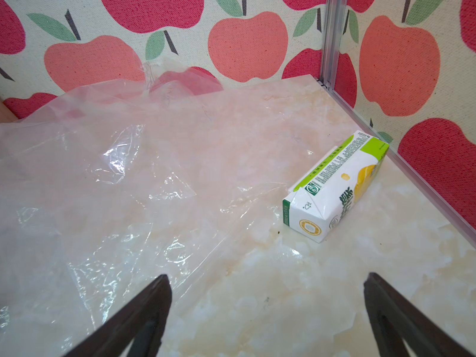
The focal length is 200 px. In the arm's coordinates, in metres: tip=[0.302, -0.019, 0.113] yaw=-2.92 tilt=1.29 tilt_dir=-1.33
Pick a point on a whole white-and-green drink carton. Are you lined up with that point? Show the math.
Whole white-and-green drink carton: at (337, 188)
Going straight down, the gripper lands at: (274, 338)
Error right in the picture ≈ 0.069 m
Error up in the picture ≈ 0.105 m
Picture right, in the arm's axes = (cos(yaw), sin(yaw)) = (cos(-2.92), sin(-2.92)) = (-0.976, -0.220)
Picture up, in the arm's axes = (-sin(yaw), cos(yaw)) = (0.220, -0.976)
Move = error right × picture right + error up × picture up = 0.069 × (-0.976, -0.220) + 0.105 × (0.220, -0.976) = (-0.044, -0.118) m
Target = tip + move = (0.302, -0.019) + (-0.044, -0.118) = (0.258, -0.137) m
Length of the move = √((-0.044)² + (-0.118)²) = 0.126 m
Lined up (within 0.02 m)? 0.126 ≥ 0.02, so no
